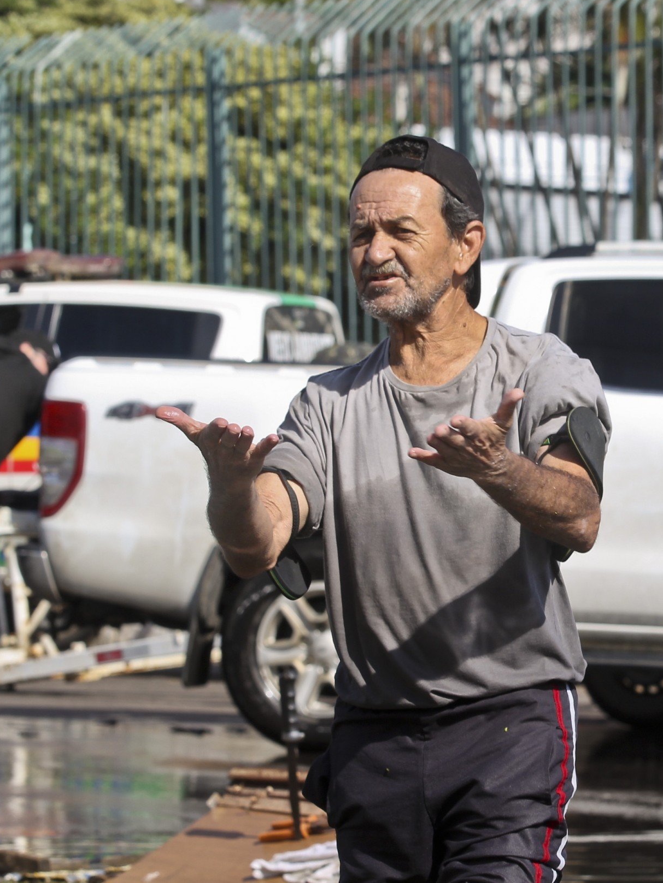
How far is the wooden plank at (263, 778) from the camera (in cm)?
1022.4
